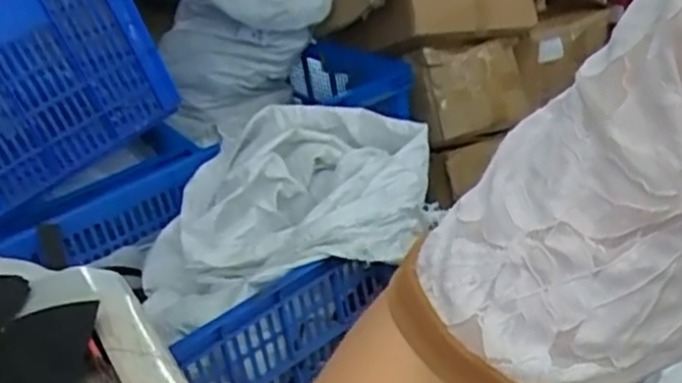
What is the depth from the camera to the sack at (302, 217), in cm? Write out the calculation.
Edge pixels: (145, 260), (429, 158)
Actual size across the line of sight ≈ 40.7 cm
Apparent size = √((429 − 145)² + (260 − 158)²) = 302 px
Focal length ≈ 710 px
Distance = focal length × actual size ÷ apparent size = 710 × 40.7 ÷ 302 = 95.7 cm
